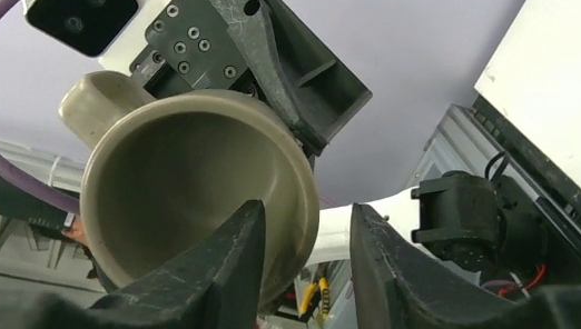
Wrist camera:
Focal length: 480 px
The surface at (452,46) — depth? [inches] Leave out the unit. 27.6
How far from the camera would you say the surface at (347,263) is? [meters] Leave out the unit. 0.928
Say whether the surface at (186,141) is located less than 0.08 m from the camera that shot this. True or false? false
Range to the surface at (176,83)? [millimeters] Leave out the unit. 253
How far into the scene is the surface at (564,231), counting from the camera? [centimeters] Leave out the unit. 49.1
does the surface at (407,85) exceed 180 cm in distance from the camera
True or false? false
